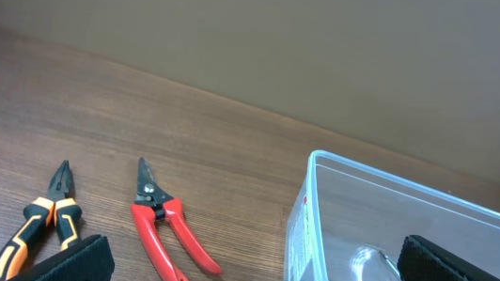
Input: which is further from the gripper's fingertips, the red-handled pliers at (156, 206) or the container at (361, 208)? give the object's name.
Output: container
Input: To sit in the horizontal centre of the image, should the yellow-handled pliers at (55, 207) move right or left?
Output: right
